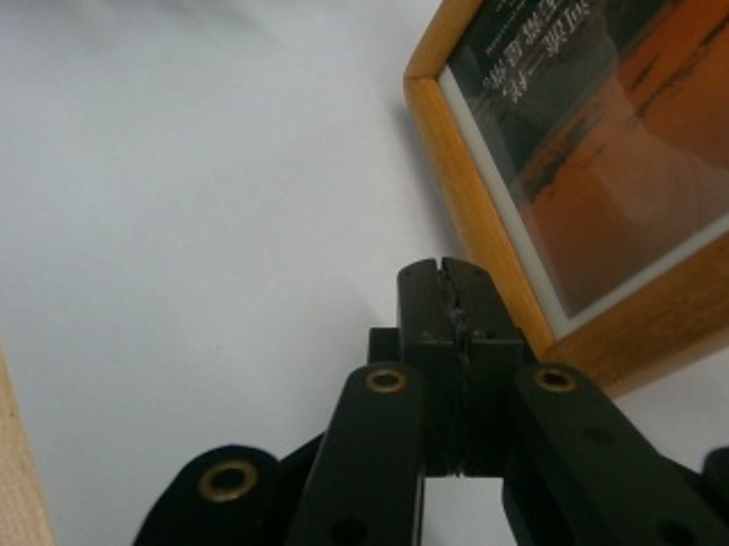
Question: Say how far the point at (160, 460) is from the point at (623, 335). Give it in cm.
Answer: Roughly 10.8 cm.

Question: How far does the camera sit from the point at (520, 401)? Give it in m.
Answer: Looks like 0.063 m.

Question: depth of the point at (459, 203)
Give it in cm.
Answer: 13.5 cm.

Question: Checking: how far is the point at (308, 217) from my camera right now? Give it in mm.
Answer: Roughly 154 mm from the viewpoint.

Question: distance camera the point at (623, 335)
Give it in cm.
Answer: I'd estimate 9.6 cm.

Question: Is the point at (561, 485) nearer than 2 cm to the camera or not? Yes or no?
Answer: no

